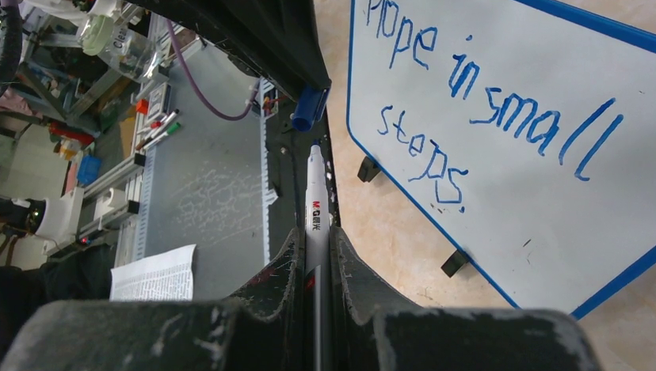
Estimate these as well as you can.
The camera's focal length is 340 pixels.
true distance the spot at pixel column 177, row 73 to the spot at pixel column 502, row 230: 0.832 meters.
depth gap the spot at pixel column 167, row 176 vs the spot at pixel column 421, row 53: 0.459 meters.
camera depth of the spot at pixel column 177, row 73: 0.845 meters.
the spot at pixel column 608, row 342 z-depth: 0.257 meters.
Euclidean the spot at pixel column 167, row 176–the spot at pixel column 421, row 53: 0.624 meters.
